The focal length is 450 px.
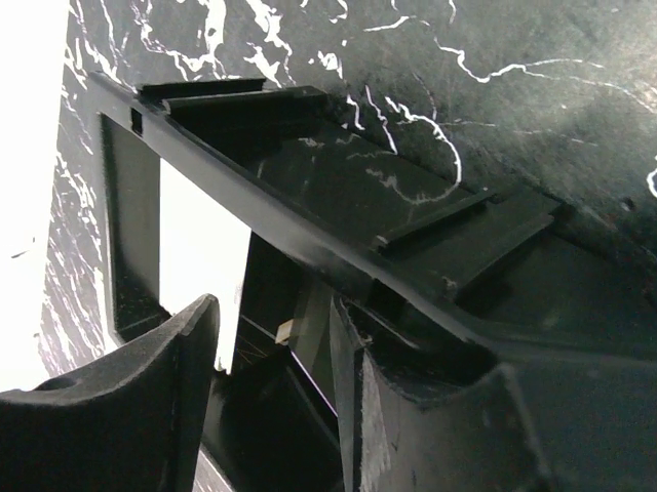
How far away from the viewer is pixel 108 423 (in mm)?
60

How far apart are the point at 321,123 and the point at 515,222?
0.08 meters

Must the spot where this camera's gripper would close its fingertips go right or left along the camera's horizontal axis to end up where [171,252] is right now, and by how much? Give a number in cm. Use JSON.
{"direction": "left", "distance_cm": 4.2}

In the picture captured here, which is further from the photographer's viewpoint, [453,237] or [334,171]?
[334,171]

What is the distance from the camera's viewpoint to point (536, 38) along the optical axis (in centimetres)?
12.2

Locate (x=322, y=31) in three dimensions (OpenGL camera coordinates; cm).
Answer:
(-0.2, 8.0, -16.6)

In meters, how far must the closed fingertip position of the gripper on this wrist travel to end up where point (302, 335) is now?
0.05

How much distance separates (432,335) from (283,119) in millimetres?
101

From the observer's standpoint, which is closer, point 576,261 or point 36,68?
point 576,261

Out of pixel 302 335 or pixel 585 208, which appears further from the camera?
pixel 302 335

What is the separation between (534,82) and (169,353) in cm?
11.6

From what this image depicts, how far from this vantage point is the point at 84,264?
1.490 feet

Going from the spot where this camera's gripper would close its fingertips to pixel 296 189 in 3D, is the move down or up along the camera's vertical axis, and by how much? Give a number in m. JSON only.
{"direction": "up", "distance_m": 0.034}

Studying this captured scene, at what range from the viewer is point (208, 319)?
133 millimetres

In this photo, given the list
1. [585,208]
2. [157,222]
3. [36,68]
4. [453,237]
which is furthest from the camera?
[36,68]

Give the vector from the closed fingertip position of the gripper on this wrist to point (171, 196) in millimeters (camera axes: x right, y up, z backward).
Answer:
(-36, 37, -6)

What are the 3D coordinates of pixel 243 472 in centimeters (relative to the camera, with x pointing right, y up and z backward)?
(-3.2, -8.5, -16.4)

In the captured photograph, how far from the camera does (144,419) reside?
0.07m

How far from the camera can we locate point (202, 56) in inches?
8.62

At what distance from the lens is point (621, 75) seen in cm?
11.2

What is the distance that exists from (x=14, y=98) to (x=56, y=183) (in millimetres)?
100

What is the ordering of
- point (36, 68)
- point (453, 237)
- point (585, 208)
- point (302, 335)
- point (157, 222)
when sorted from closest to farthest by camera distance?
point (453, 237)
point (585, 208)
point (157, 222)
point (302, 335)
point (36, 68)

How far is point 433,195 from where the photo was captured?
126 millimetres

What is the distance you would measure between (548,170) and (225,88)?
0.10 m

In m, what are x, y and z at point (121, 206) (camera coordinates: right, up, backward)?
(-0.075, 0.014, -0.155)

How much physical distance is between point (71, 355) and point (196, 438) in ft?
2.07

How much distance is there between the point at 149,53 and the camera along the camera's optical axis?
0.25 m
